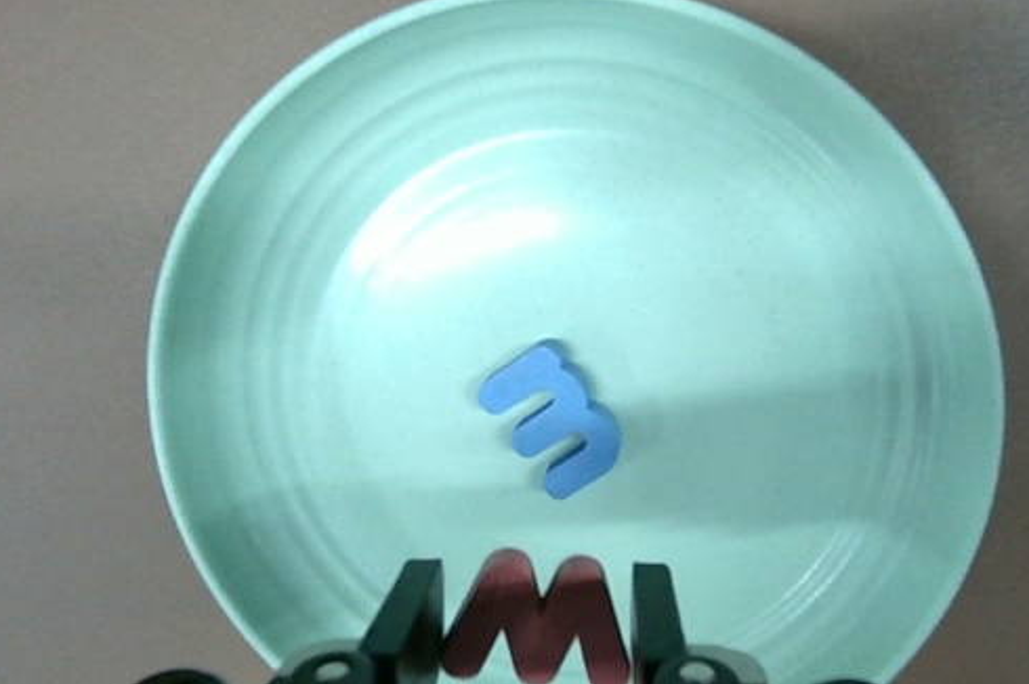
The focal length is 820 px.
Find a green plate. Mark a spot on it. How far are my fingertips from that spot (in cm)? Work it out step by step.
Where the fingertips would meet: at (535, 631), depth ≈ 16.4 cm
Green plate: at (326, 229), depth ≈ 20.2 cm
Ahead = object depth − fingertip depth = 20.2 − 16.4 = 3.8 cm
Right of the fingertips ≈ -5.4 cm
Down from the fingertips ≈ -8.6 cm
Total distance = √(ahead² + right² + down²) = √(3.8² + (-5.4)² + (-8.6)²) = 10.8 cm
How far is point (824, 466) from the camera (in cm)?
20.2
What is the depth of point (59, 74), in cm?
21.1
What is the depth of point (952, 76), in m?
0.189
